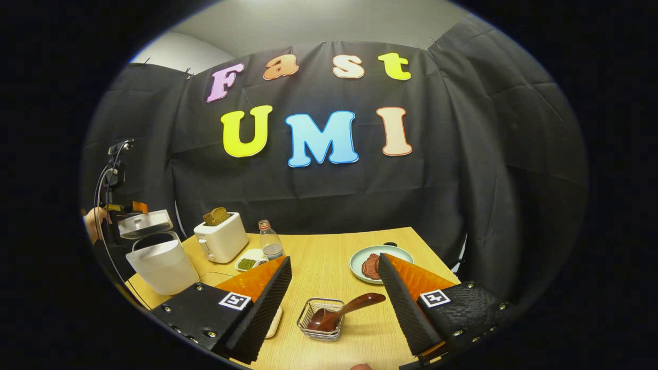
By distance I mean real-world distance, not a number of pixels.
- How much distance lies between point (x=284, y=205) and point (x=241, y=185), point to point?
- 270mm
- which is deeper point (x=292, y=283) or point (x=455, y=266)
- Point (x=455, y=266)
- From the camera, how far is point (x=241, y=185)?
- 825mm
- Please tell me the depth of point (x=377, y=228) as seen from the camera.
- 801mm
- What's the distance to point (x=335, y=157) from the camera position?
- 785mm
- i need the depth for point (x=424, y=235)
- 748mm
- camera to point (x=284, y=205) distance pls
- 821mm
